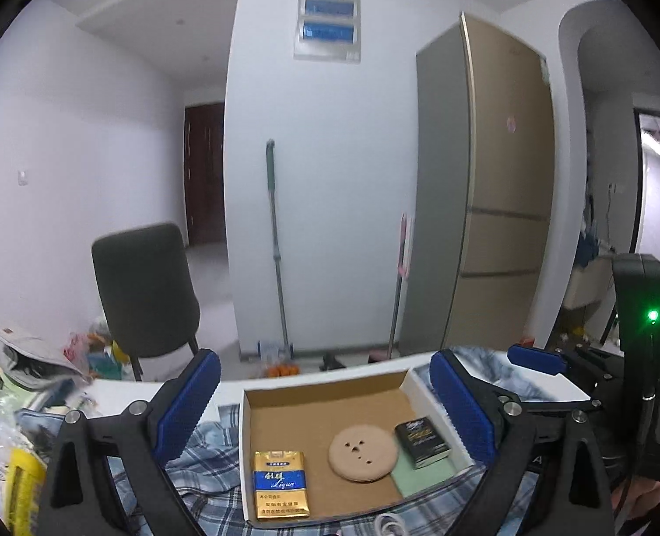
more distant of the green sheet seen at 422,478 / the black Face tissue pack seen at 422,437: The black Face tissue pack
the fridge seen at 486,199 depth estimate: 846 mm
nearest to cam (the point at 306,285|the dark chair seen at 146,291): The dark chair seen at 146,291
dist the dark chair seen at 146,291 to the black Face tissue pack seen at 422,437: 934 mm
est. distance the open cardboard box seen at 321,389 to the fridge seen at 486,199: 878 mm
